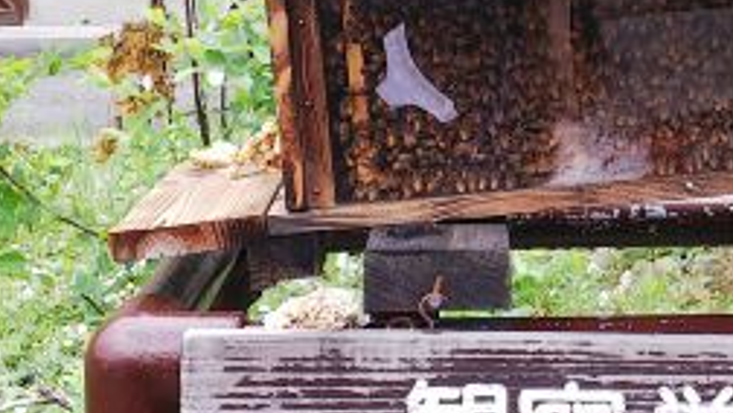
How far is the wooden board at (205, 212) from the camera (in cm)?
143.0
